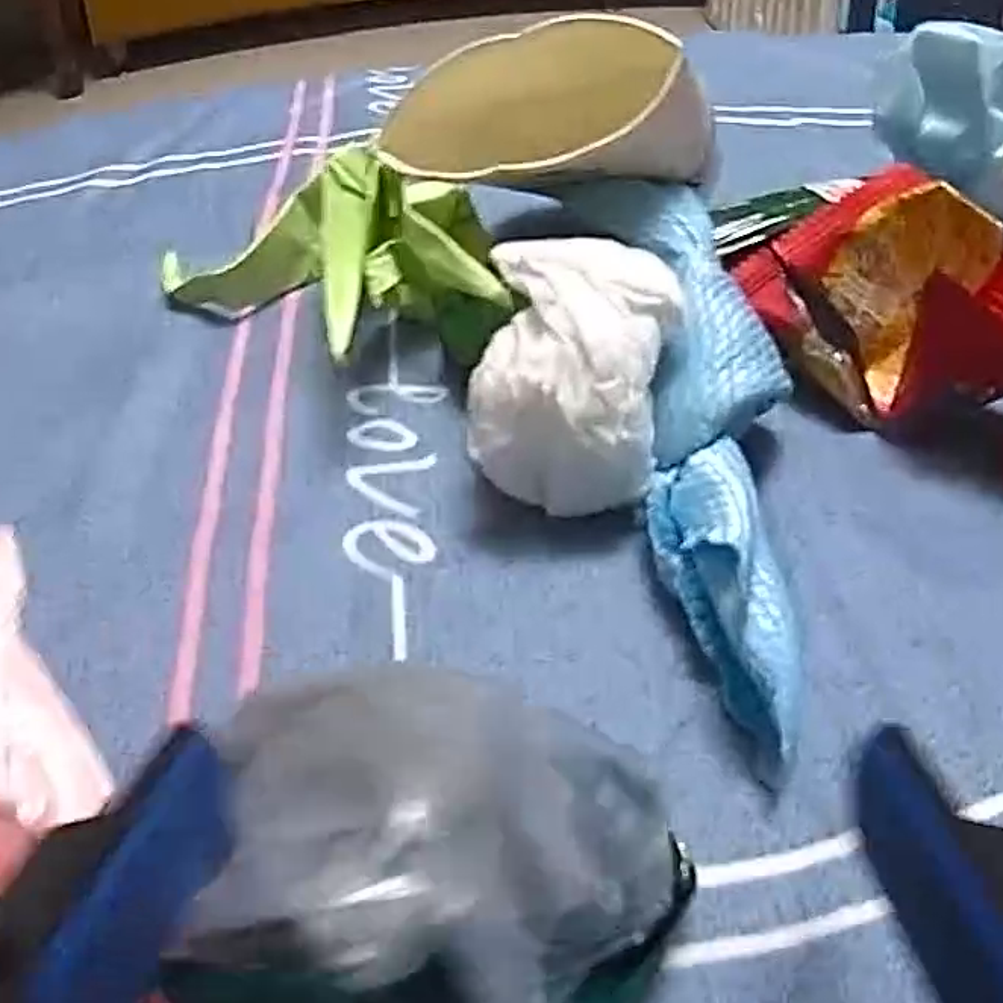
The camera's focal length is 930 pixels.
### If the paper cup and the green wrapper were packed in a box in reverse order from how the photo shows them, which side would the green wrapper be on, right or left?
right

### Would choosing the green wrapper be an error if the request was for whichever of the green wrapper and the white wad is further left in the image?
no

